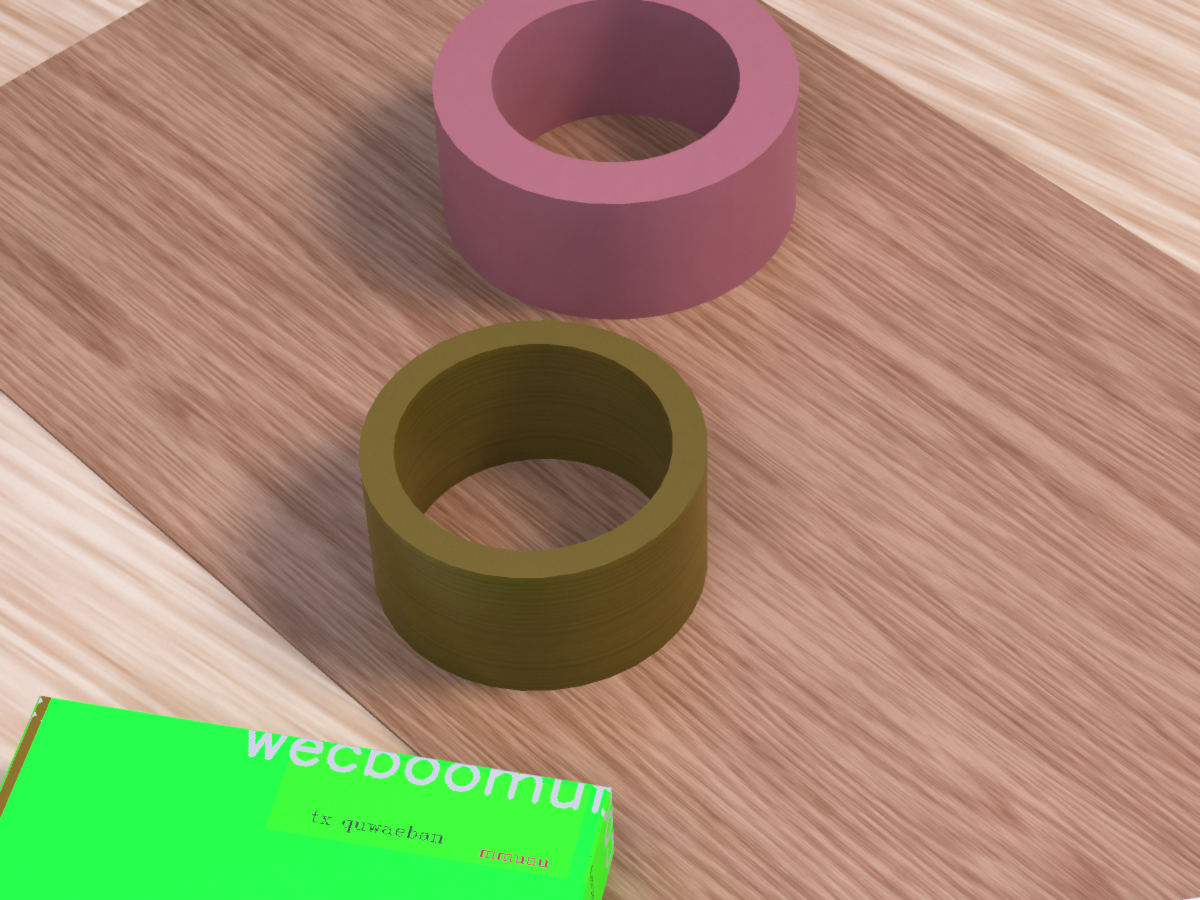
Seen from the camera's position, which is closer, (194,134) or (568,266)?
(568,266)

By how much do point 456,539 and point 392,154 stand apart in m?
0.213

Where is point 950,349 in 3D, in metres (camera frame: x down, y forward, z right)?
(-0.030, 0.901, 0.105)

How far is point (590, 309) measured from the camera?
0.911 meters

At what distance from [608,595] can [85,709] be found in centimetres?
14.0

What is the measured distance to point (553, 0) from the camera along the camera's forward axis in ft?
3.087

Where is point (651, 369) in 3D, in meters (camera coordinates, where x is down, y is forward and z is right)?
(-0.022, 0.832, 0.014)

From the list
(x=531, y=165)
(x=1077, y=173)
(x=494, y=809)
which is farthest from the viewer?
(x=1077, y=173)

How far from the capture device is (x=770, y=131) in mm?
897

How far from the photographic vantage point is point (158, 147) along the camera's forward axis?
3.187 feet

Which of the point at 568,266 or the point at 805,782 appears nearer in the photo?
the point at 805,782

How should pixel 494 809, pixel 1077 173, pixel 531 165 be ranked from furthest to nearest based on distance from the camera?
pixel 1077 173, pixel 531 165, pixel 494 809

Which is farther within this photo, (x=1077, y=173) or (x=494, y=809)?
(x=1077, y=173)

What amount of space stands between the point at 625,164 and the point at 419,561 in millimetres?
158

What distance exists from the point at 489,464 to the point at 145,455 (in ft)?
0.333

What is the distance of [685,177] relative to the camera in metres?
0.884

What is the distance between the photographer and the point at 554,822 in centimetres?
75.2

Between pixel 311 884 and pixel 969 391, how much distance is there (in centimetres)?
26.4

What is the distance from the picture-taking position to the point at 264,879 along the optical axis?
74.3cm

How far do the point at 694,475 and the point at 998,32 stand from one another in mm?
267

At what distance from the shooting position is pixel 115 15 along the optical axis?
101.9 cm

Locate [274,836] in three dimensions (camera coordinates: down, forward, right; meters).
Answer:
(0.097, 0.752, -0.082)

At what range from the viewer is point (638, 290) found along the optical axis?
0.904 m
